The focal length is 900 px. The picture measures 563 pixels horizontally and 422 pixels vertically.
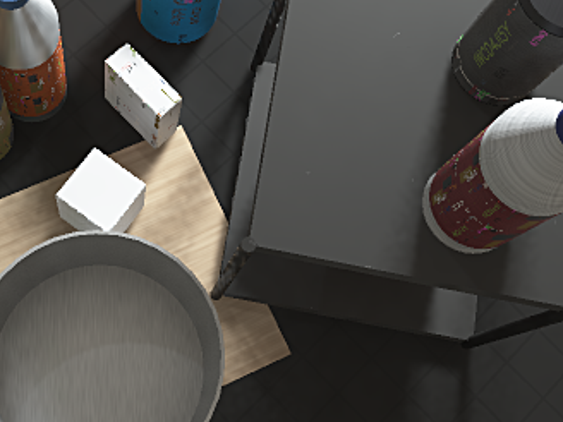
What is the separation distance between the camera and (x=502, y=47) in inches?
24.66

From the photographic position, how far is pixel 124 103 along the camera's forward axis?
0.83 metres

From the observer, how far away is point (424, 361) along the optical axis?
85.7 centimetres

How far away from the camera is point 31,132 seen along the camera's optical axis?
0.84 meters

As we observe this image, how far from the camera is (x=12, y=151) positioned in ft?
2.75

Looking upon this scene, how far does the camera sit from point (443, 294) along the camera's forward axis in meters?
0.86

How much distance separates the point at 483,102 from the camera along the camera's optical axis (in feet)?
2.27

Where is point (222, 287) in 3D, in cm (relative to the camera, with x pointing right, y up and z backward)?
(-5.1, -6.5, -77.2)

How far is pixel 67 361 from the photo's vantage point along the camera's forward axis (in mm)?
793

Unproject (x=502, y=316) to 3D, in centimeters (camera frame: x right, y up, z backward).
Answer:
(20.6, -9.9, -88.1)

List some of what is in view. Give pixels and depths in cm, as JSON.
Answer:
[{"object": "block", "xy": [100, 196], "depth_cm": 76.4}]
